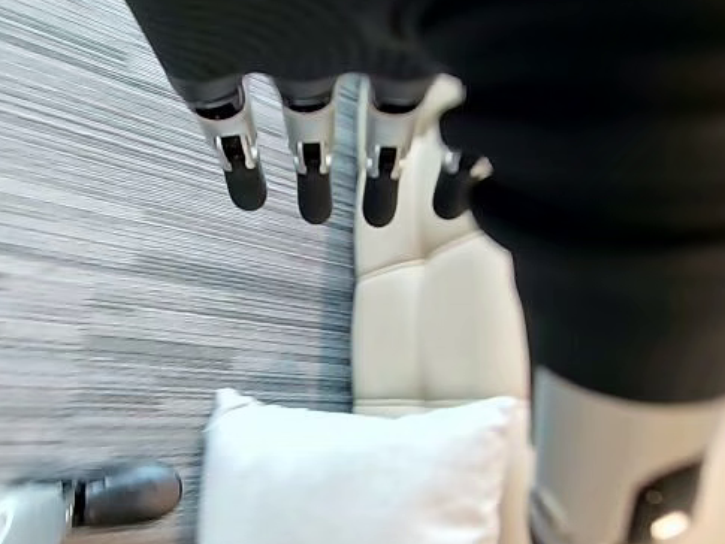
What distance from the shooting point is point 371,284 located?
0.723 m

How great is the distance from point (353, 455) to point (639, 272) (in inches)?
17.02

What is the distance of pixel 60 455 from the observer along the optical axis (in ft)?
1.717

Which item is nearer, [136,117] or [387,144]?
[387,144]

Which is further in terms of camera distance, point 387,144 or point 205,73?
point 387,144

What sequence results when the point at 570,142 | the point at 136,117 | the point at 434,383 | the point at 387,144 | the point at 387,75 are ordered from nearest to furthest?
the point at 570,142
the point at 387,75
the point at 387,144
the point at 434,383
the point at 136,117

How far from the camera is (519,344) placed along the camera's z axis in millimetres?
467

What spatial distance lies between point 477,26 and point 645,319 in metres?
0.045

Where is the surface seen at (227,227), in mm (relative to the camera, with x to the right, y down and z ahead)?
(-190, -62, 678)

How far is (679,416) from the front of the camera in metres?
0.070

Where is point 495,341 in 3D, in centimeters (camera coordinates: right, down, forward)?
(14.3, 7.5, 49.2)

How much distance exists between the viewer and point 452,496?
380mm

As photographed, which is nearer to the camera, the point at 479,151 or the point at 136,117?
the point at 479,151

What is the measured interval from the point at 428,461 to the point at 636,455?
353 mm

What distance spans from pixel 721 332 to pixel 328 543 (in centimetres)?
45.1

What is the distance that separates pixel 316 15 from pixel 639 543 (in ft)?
0.380

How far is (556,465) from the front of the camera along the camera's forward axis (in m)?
0.086

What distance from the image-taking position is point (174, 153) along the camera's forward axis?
661 mm

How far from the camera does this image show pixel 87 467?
20.98 inches

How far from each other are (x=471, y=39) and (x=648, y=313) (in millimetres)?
44

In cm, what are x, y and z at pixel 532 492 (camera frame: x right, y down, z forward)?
(3.7, 4.9, 9.9)

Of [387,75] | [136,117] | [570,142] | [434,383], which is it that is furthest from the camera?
[136,117]

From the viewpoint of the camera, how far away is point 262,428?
1.823 ft
